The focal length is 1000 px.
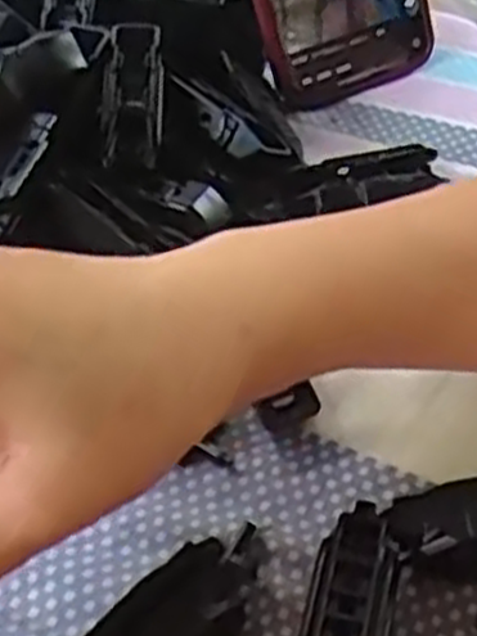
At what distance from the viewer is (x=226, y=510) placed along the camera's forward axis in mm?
306

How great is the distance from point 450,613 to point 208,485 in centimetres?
8.2

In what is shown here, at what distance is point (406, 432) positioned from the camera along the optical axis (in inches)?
12.44

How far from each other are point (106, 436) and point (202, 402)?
0.02 meters

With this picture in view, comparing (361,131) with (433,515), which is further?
(361,131)

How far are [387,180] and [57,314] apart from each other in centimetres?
18.8

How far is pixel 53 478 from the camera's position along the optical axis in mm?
224

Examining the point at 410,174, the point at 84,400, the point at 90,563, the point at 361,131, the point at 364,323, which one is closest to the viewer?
the point at 84,400

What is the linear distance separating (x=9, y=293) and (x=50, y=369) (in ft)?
0.06

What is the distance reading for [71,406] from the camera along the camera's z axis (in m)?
0.22

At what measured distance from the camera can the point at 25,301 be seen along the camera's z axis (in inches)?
8.78

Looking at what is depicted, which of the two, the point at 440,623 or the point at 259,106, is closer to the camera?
the point at 440,623

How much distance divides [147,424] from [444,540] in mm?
93

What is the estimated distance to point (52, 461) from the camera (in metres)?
0.22

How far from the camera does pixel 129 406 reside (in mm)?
226

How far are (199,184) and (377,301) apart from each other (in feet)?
0.42

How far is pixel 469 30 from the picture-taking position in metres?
0.46

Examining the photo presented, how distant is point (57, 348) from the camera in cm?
22.1

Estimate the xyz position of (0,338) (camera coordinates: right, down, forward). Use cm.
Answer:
(-5.0, 0.4, 21.9)

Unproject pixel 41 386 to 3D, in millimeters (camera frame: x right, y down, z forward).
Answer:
(-42, 14, 221)

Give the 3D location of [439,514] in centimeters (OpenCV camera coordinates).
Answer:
(5.5, 5.3, 27.4)

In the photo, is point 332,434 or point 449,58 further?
point 449,58

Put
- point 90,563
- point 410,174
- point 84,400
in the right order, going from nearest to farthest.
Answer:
point 84,400 < point 90,563 < point 410,174
